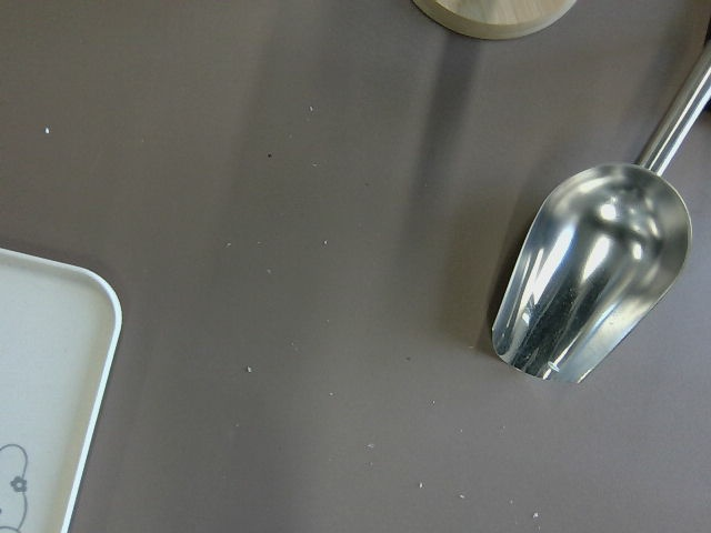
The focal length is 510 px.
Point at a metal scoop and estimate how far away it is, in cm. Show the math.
Location: (608, 239)
Edges: (577, 174), (679, 270)
Size in the image = √((679 − 577)² + (270 − 174)²) = 140 px
Real size ≈ 8.7 cm
Depth = focal length × real size ÷ size in the image = 510 × 8.7 ÷ 140 = 31.7 cm
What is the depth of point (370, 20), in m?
0.36
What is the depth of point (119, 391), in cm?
33.8
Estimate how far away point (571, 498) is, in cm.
35.0
